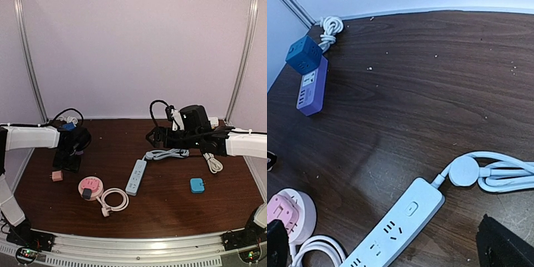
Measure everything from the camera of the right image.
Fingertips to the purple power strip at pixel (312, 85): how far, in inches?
16.9 inches
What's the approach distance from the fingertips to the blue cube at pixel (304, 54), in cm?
41.2 centimeters
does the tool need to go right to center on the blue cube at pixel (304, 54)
no
